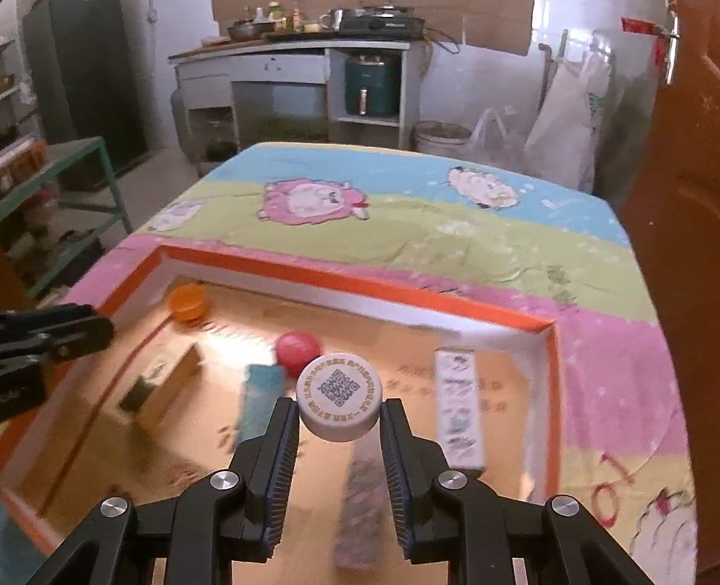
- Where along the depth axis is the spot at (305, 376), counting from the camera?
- Close to 0.12 metres.
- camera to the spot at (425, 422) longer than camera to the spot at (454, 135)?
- nope
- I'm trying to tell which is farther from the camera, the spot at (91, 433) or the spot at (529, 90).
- Probably the spot at (529, 90).
